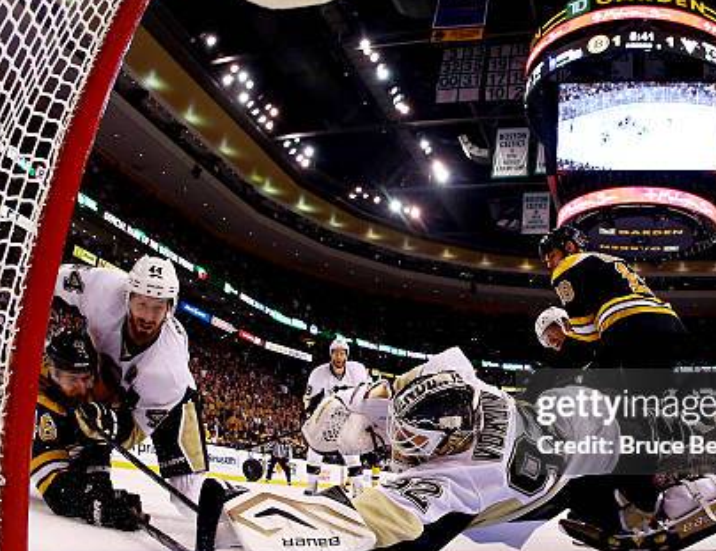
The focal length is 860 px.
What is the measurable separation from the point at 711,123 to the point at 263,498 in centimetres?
694

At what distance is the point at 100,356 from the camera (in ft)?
10.1

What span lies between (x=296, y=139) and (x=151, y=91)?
2.75 metres

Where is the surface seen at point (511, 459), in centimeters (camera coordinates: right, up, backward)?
(43, -52, -239)

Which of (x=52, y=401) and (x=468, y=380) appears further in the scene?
(x=52, y=401)

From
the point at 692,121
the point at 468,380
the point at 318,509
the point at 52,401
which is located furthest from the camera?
the point at 692,121

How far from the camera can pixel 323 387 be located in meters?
7.25

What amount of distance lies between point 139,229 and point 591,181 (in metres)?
7.88

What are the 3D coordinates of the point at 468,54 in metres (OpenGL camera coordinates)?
(1.40, 2.80, -10.77)

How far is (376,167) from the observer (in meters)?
15.3

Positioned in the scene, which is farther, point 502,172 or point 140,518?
point 502,172

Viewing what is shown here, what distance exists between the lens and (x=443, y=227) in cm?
1847

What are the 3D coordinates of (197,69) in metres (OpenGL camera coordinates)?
(-2.05, 2.65, -11.21)

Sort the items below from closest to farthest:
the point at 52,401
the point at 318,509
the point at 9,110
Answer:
the point at 9,110
the point at 318,509
the point at 52,401

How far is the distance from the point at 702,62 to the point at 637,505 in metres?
5.62

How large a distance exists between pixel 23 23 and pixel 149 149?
11463 millimetres

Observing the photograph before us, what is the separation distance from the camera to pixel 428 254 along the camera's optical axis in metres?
19.1

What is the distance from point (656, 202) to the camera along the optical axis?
7544 mm

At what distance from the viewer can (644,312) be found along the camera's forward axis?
3029 mm

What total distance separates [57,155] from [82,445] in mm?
1571

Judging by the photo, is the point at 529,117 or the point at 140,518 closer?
the point at 140,518

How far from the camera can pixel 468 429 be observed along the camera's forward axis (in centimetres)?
231

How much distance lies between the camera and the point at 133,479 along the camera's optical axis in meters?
5.35
